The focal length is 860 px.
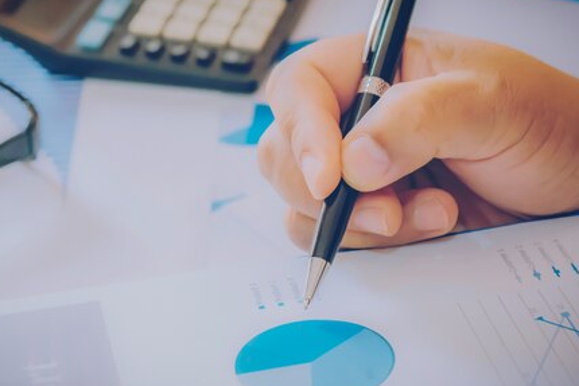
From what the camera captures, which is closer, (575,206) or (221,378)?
(221,378)

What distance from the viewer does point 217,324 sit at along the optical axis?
37 centimetres

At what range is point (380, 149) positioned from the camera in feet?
1.26

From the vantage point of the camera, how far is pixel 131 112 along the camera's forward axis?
511 mm

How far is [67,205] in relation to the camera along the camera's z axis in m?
0.45

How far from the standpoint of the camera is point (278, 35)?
538 millimetres

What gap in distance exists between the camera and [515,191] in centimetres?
45

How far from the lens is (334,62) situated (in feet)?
1.51

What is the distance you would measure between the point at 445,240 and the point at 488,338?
7cm

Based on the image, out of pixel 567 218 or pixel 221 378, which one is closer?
pixel 221 378

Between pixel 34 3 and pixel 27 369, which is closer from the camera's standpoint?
pixel 27 369

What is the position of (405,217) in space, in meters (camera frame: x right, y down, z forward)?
(0.06, 0.01, 0.43)

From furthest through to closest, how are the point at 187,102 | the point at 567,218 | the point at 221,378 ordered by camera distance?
1. the point at 187,102
2. the point at 567,218
3. the point at 221,378

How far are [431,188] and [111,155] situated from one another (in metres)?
0.18

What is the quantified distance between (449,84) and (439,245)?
78 mm

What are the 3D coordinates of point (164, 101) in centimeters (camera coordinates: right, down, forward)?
(-8, -6, 52)

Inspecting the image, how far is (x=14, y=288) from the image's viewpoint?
0.41 m

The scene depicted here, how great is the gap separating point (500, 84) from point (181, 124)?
0.19 m

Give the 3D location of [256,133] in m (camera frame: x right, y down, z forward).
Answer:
(-0.02, -0.03, 0.50)

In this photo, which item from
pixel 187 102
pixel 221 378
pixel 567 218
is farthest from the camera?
pixel 187 102

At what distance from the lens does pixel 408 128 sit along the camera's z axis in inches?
15.2

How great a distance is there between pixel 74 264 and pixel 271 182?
109 millimetres

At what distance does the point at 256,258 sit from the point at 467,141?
0.12 m
